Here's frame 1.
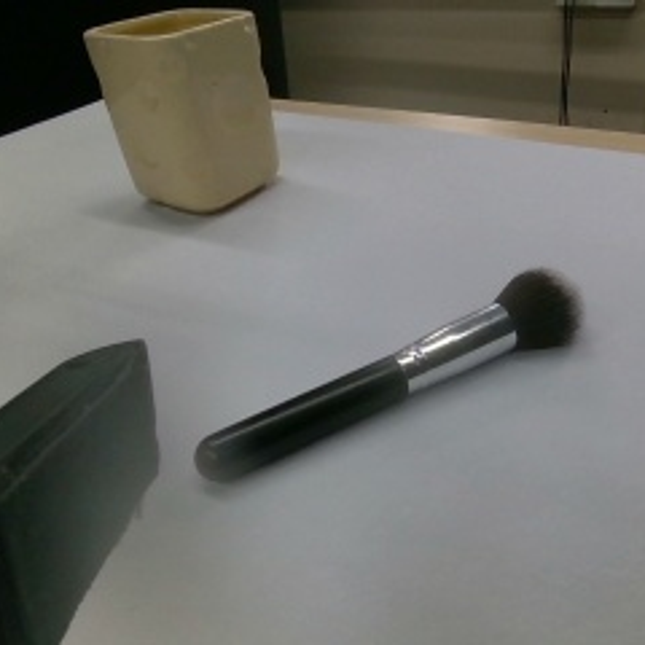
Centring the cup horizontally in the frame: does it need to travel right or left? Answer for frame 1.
Right.
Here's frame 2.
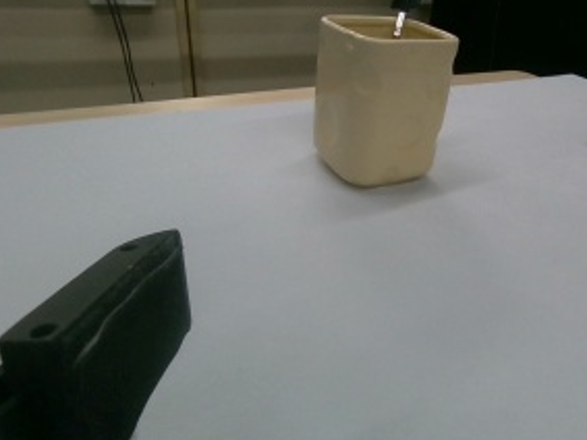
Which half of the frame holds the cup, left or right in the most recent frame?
Right.
